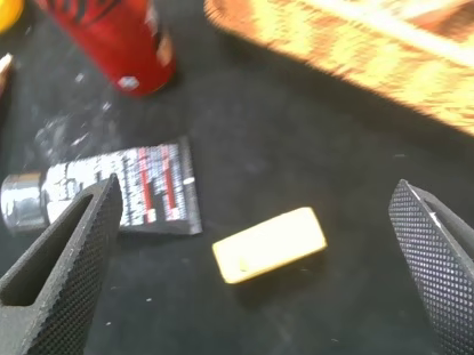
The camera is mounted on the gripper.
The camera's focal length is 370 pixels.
Give me the longest visible dimension of the carton. (Unit: m)
0.066
How far should the jaws open to grab the carton, in m?
0.028
Please report the distance between the lens and the carton. (Unit: m)
0.226
